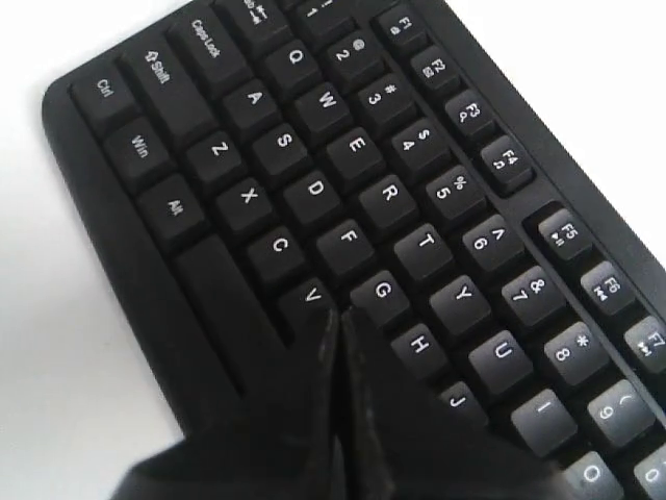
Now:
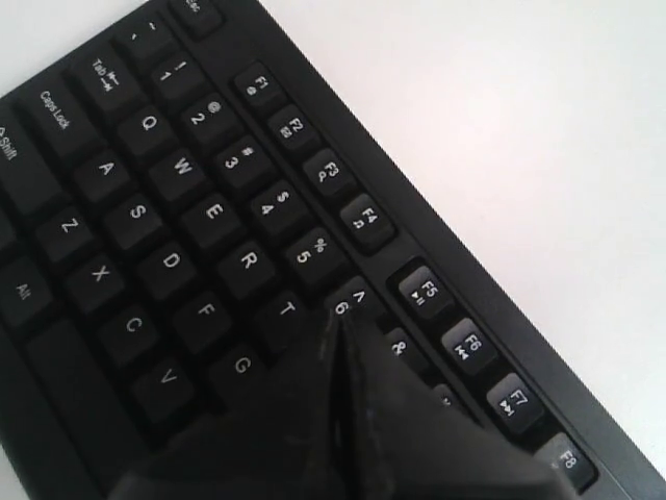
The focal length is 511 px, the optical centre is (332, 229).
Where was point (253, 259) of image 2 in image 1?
[394, 192]
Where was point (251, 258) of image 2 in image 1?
[392, 191]
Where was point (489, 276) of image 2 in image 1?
[627, 224]
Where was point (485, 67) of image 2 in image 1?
[616, 25]
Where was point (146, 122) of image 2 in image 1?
[293, 56]
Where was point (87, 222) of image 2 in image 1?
[237, 147]
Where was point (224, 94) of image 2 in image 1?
[367, 33]
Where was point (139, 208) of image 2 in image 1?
[286, 137]
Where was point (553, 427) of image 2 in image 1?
out of view
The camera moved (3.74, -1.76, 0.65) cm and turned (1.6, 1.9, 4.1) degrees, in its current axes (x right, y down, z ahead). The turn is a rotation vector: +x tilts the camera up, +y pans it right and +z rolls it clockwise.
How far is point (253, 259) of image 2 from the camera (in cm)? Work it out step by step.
Same point in image 1: (394, 192)
Lens distortion: small
Corrected for the turn = (394, 192) rotated by (-1.6, -1.9, -4.1) degrees = (375, 203)
Shift in x = 375 − 253 = 122 px
Pixels from centre = 375 − 332 = 43 px
Depth = (focal length × move right − pixels from centre × move ahead) ÷ shift = (511 × 3.74 − 43 × 0.65) ÷ 122 = (1911.14 − 27.95) ÷ 122 = 1883.19 ÷ 122 = 15.4 cm
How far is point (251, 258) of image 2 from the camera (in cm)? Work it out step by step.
Same point in image 1: (392, 191)
Lens distortion: small
Corrected for the turn = (392, 191) rotated by (-1.6, -1.9, -4.1) degrees = (372, 202)
Shift in x = 372 − 251 = 121 px
Pixels from centre = 372 − 332 = 40 px
Depth = (focal length × move right − pixels from centre × move ahead) ÷ shift = (511 × 3.74 − 40 × 0.65) ÷ 121 = (1911.14 − 26) ÷ 121 = 1885.14 ÷ 121 = 15.6 cm
